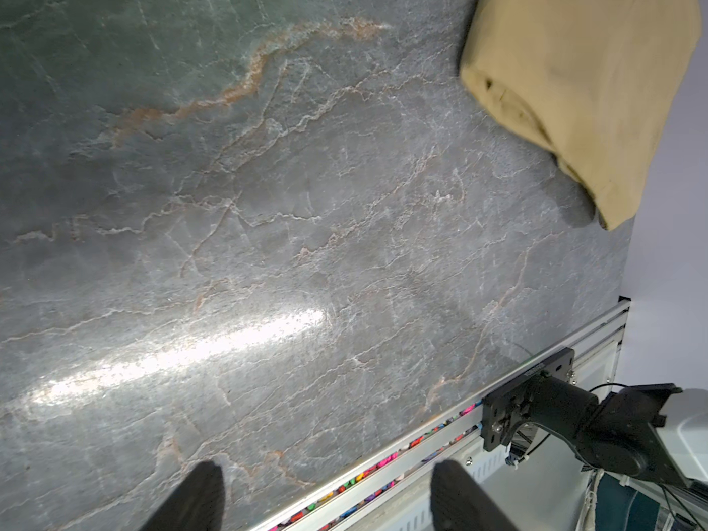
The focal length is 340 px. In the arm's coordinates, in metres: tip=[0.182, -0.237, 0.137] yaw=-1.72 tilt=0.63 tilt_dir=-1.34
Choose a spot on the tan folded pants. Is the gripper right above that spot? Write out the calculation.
Tan folded pants: at (578, 93)
Going straight down, the gripper lands at: (201, 334)
Offset right in the image ≈ 0.340 m
Offset up in the image ≈ 0.154 m
Image right, in the arm's axes = (cos(yaw), sin(yaw)) = (cos(-1.72), sin(-1.72)) = (-0.149, -0.989)
Image up, in the arm's axes = (-sin(yaw), cos(yaw)) = (0.989, -0.149)
Move = offset right * image right + offset up * image up = 0.340 * (-0.149, -0.989) + 0.154 * (0.989, -0.149) = (0.102, -0.359) m
Goal = tip + move = (0.182, -0.237) + (0.102, -0.359) = (0.284, -0.596) m
Distance to move = sqrt(0.102^2 + (-0.359)^2) = 0.373 m
Lined up (within 0.02 m)? 0.373 >= 0.02, so no
